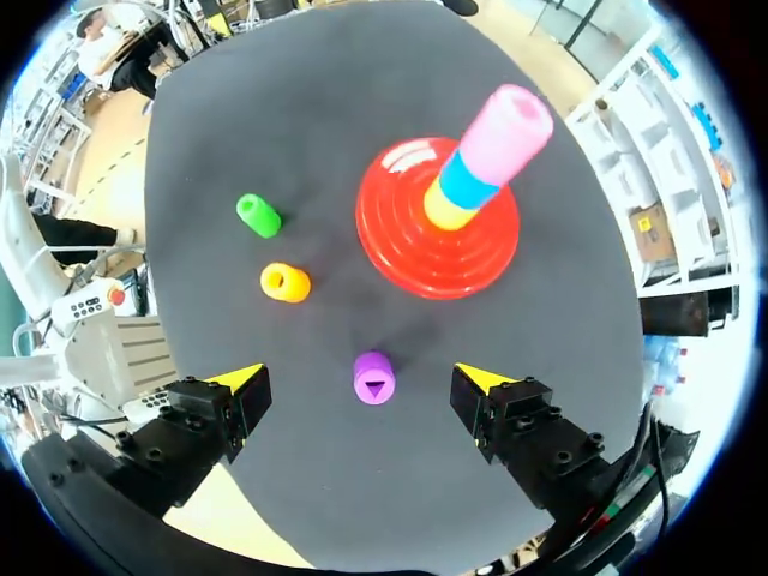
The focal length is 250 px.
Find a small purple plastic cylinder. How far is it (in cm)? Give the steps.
Location: (375, 378)
Endpoints: (354, 378), (394, 378)
Span in pixels = 394 - 354 = 40 px
Actual span ≈ 2.9 cm
Distance from the camera = focal length · actual span / span in pixels = 250 · 2.9 / 40 = 18.1 cm
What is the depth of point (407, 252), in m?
0.22
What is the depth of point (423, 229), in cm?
21.9
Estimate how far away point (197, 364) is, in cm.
22.8
